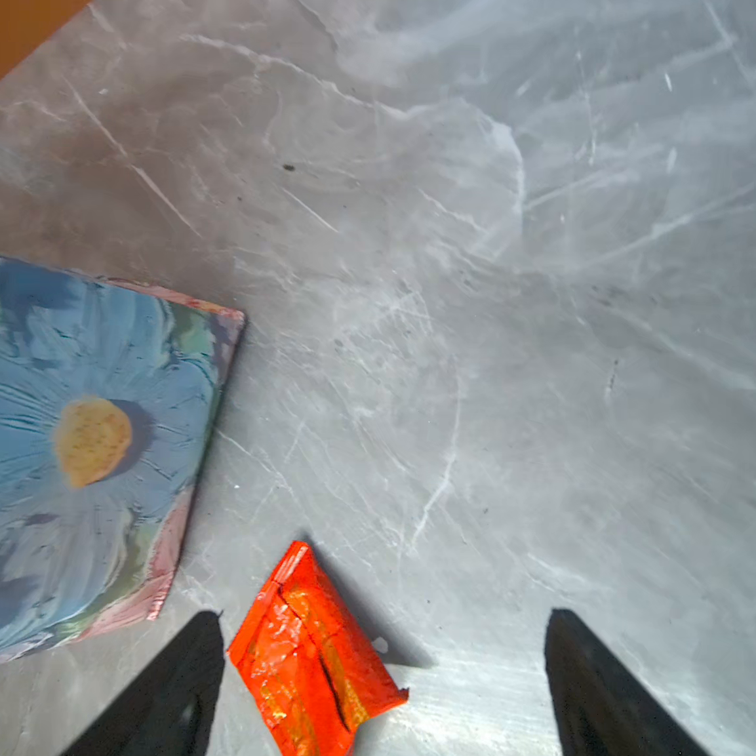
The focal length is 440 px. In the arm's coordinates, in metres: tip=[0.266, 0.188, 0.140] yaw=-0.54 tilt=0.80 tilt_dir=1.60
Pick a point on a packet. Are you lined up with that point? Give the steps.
Packet: at (312, 667)
Spot straight below the gripper: (510, 542)
Gap right in the image ≈ -0.099 m
Gap up in the image ≈ -0.062 m
Image right, in the arm's axes = (cos(yaw), sin(yaw)) = (cos(-0.54), sin(-0.54)) = (0.858, -0.514)
Image up, in the arm's axes = (-sin(yaw), cos(yaw)) = (0.514, 0.858)
Move = gap right × image right + gap up × image up = -0.099 × (0.858, -0.514) + (-0.062) × (0.514, 0.858) = (-0.117, -0.002) m
Goal = tip + move = (0.266, 0.188) + (-0.117, -0.002) = (0.149, 0.186) m
Length of the move = √((-0.117)² + (-0.002)²) = 0.117 m
Lined up (within 0.02 m)? 0.117 ≥ 0.02, so no
